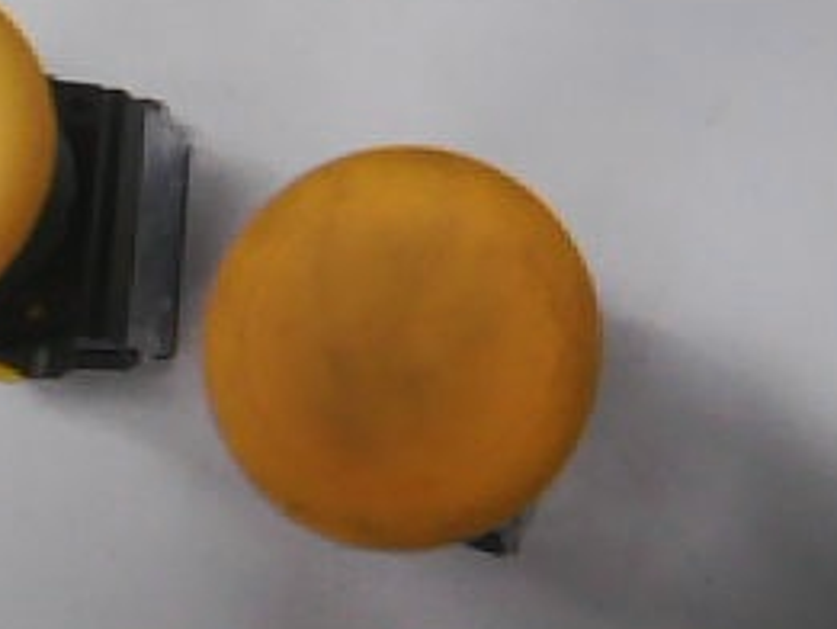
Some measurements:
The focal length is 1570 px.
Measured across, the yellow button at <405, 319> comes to 3.7 cm.
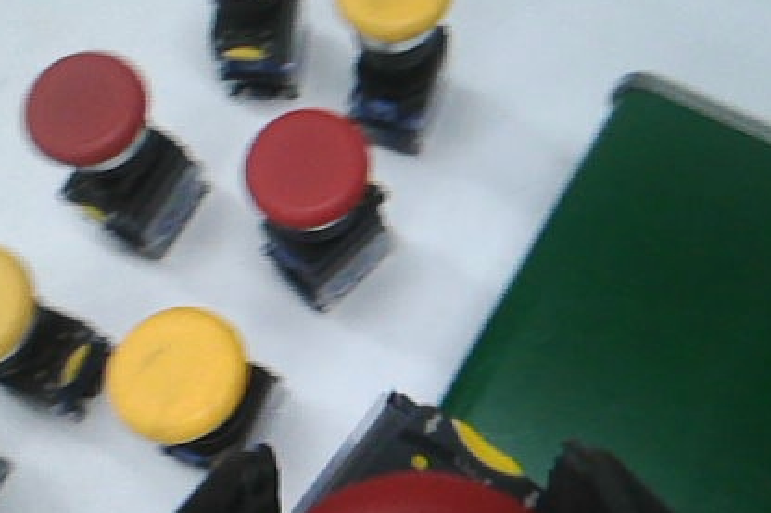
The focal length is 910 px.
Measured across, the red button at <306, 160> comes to 3.6 cm.
